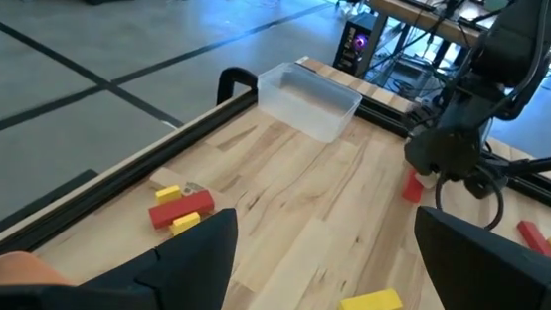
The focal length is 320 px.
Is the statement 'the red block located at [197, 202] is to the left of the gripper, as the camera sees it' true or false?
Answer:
True.
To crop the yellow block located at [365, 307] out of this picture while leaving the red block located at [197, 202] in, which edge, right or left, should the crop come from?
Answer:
Right.
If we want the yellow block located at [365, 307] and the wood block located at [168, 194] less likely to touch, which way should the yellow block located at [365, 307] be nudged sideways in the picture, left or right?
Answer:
Right.
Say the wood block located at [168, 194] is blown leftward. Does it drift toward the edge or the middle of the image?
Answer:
The edge.
